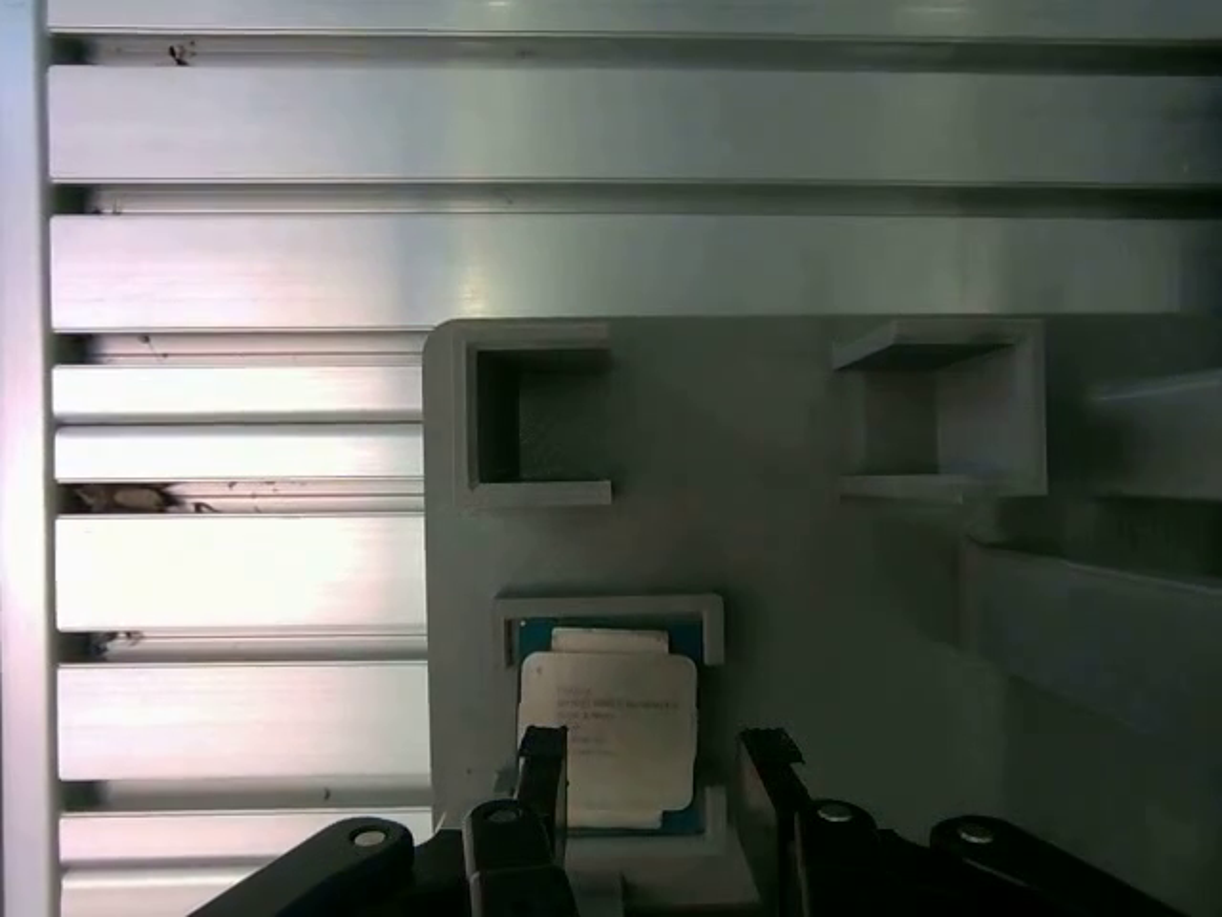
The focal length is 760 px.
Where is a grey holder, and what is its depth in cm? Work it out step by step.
Pixel: (944, 392)
Opposite edges: (846, 412), (1042, 407)
Span in the image = sqrt((1042 - 846)^2 + (412 - 407)^2) = 196 px
Real span ≈ 4.9 cm
Depth = focal length * real span / span in the image = 760 * 4.9 / 196 = 19.0 cm
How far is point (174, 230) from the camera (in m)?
0.201
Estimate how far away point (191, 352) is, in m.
0.204
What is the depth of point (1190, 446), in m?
0.169
